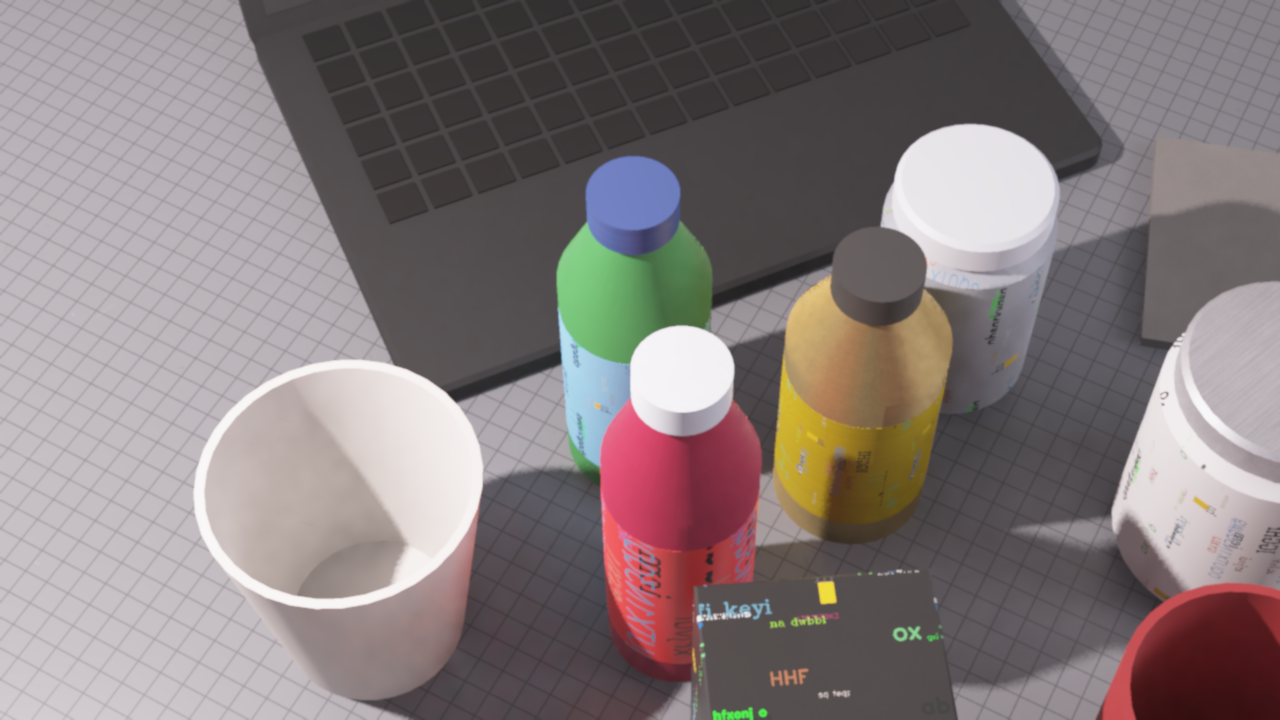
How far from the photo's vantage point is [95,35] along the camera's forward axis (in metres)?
0.879

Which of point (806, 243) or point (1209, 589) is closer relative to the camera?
point (1209, 589)

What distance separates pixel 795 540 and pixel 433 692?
14.2 cm

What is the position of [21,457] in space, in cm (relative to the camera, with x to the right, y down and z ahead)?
(-23.3, 3.7, 75.9)

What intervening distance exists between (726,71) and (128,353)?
0.892 feet

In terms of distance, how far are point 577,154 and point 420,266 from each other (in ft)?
0.271

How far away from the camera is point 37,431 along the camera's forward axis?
2.510 feet

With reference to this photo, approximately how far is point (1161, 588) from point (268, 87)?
424mm

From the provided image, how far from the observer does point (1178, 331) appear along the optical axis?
2.557ft

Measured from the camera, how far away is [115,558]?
0.734 m

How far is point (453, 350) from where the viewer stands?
770 millimetres

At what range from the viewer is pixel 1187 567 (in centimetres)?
69.0

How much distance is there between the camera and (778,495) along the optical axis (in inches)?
29.24

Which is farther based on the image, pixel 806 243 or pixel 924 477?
pixel 806 243

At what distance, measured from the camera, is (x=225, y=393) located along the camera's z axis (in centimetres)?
77.4

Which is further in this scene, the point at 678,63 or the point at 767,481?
the point at 678,63

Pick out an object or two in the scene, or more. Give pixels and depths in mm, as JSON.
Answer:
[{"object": "cup", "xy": [348, 520], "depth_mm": 721}]

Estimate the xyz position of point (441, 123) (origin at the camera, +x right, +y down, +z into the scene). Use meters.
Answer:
(-0.082, -0.098, 0.833)
